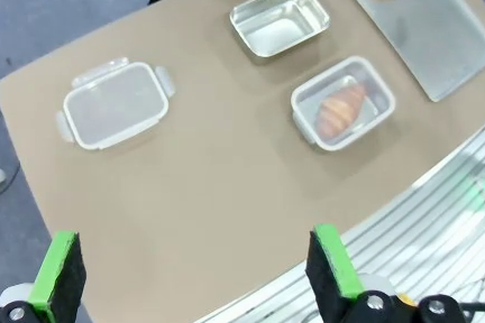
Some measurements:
(1) The pale-rimmed rectangular container located at (303, 107) width? Reply in plain English.
Solution: Probably around 14.1 cm.
(2) What's the z-distance of the empty shiny steel rectangular tub located at (277, 24) from the camera? Reply in plain English.
Solution: The camera is 83.7 cm from the empty shiny steel rectangular tub located at (277, 24).
